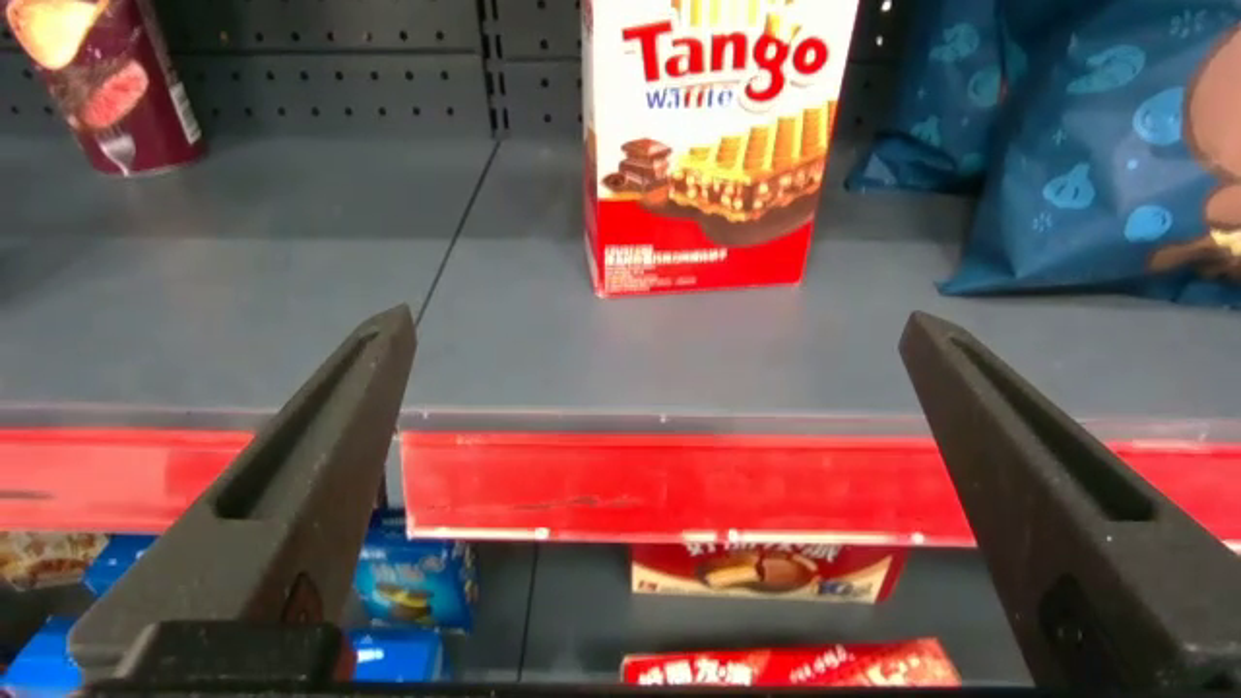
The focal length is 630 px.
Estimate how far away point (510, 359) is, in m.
0.29
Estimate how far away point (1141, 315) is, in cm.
30.9
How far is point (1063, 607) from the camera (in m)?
0.08
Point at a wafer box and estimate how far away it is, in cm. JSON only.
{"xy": [716, 134], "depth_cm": 28.9}
